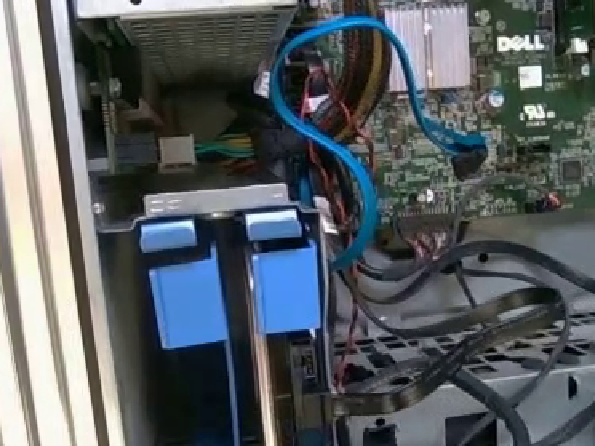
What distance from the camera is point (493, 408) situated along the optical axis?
27.0cm

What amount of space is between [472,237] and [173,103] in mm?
180

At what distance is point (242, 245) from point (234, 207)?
18 millimetres

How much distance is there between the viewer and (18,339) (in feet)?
1.105

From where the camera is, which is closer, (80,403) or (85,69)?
(85,69)

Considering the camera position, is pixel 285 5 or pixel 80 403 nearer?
pixel 285 5

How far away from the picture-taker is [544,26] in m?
0.348

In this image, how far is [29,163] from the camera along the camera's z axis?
1.100ft

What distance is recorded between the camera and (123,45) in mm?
214

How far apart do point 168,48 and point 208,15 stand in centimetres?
5.0

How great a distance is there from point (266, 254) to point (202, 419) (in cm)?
14.6

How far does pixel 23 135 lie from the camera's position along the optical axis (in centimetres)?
33.4

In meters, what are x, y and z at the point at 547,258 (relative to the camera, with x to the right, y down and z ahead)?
(0.145, 0.021, 0.368)

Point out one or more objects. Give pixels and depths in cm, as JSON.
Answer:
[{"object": "disk", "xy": [261, 293], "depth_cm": 19.9}]

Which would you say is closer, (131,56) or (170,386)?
(131,56)

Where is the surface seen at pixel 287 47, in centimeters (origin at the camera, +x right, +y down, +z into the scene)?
(-0.4, -6.3, 23.1)

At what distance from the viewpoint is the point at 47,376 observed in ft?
1.115

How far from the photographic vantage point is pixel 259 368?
209 millimetres
